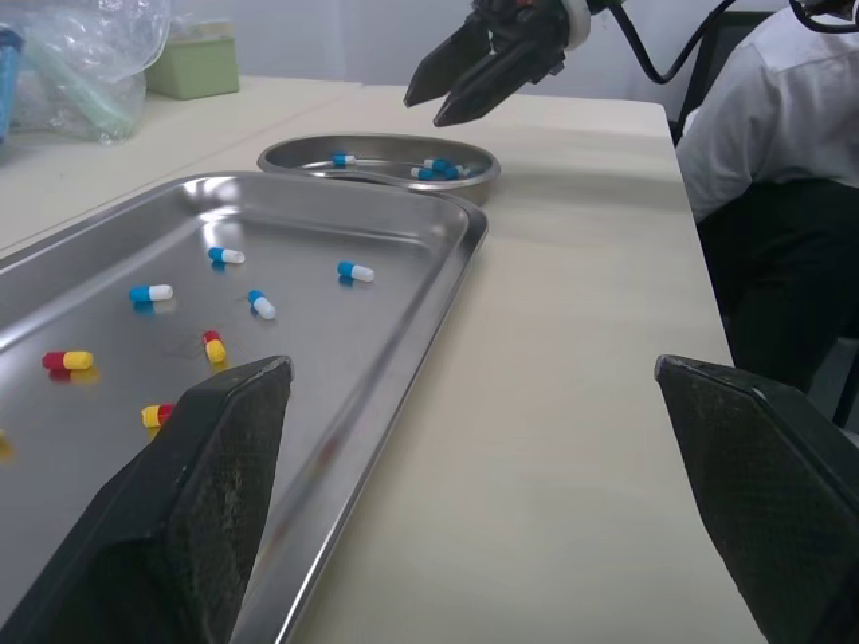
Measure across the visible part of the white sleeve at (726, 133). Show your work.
Actual size ≈ 12.4 cm
Edges: (696, 116), (766, 157)
Size in the image = √((766 − 696)² + (157 − 116)²) = 81 px
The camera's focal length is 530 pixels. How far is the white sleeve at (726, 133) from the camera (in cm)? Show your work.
Depth = focal length × actual size ÷ size in the image = 530 × 12.4 ÷ 81 = 81.1 cm
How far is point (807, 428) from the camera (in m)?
0.07
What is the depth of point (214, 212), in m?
0.35
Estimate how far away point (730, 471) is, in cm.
7.8
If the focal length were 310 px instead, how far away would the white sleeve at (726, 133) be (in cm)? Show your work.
Depth = focal length × actual size ÷ size in the image = 310 × 12.4 ÷ 81 = 47.5 cm
